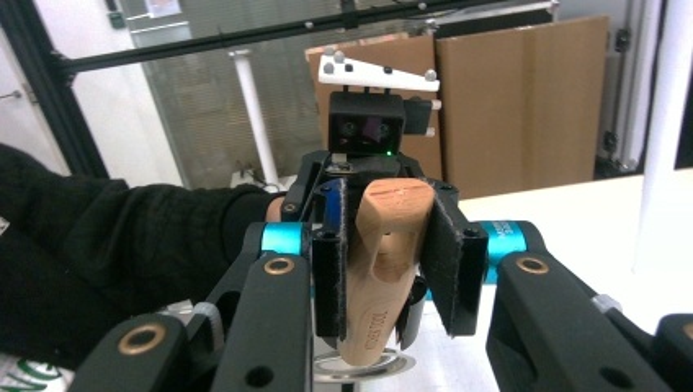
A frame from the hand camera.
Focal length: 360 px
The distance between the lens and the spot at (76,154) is 1.1 m.
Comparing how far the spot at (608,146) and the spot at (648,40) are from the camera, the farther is the spot at (608,146).
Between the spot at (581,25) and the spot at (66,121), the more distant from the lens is the spot at (581,25).
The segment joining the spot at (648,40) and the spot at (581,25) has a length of 0.3 m.
